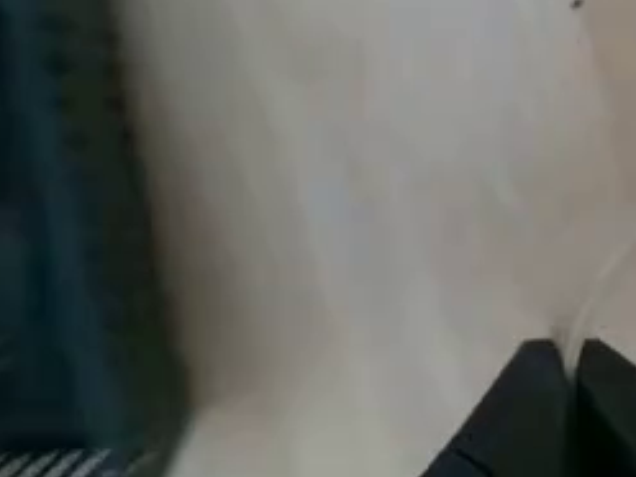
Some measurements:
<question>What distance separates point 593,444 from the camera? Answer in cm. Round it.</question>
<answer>8</answer>
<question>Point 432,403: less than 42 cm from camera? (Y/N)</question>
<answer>Y</answer>
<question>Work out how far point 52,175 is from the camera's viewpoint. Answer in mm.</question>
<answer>149</answer>
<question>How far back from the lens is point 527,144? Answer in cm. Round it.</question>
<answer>17</answer>
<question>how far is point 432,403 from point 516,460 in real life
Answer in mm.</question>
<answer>118</answer>
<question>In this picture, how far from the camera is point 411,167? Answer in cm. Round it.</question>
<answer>18</answer>
